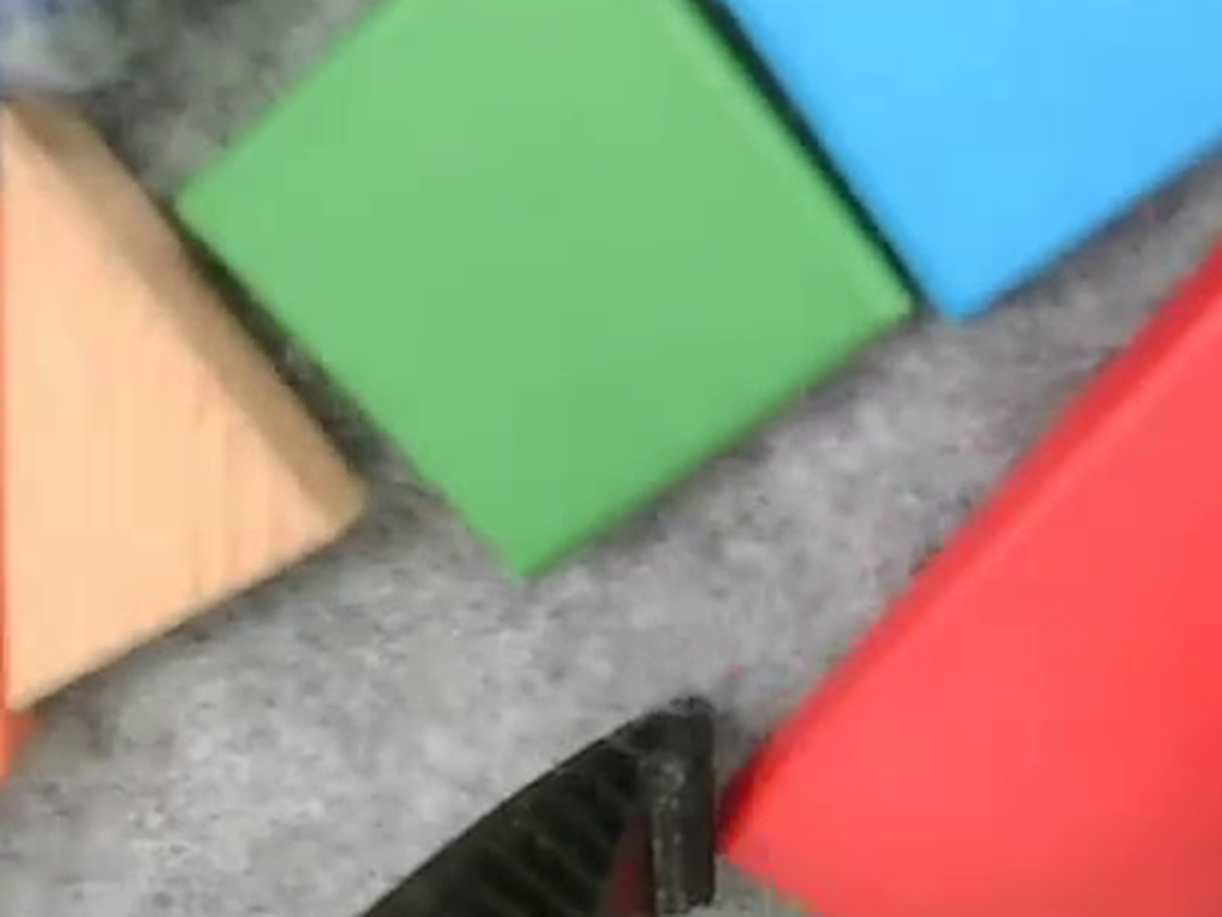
If air were blown at the small triangle near [174, 476] from the outside inward toward the photo's middle, which way would the small triangle near [174, 476] be pushed, right or left?
right
Does a tool sliding straight from the small triangle near [174, 476] to the red triangle near [1044, 790] move toward the image's right edge?
yes
Which way would you flick the red triangle near [1044, 790], left or right from the camera's view, to widen its gap to the green square?
right
If y coordinates were measured upward from the bottom edge of the photo, which of the red triangle near [1044, 790] or the green square would have the smaller y?
the red triangle
Which way do you tap the green square, left or right in this view, to open the gap between it and the light blue triangle near [1002, 79]?
left
